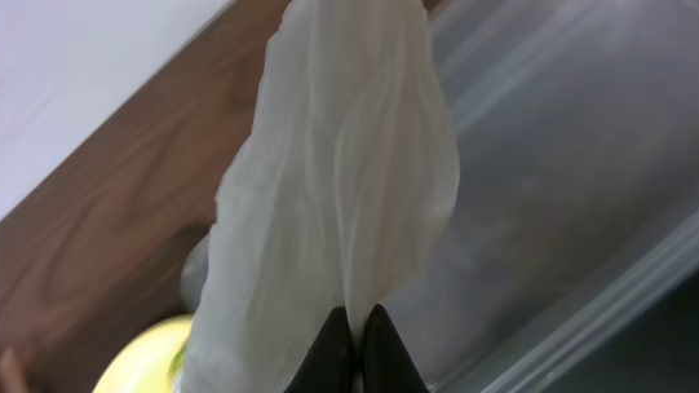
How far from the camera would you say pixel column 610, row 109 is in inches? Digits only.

9.2

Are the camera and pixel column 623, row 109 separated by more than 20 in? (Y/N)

N

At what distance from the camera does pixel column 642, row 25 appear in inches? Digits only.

9.3

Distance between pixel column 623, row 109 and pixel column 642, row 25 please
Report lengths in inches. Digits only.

2.1

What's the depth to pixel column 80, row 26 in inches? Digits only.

12.6

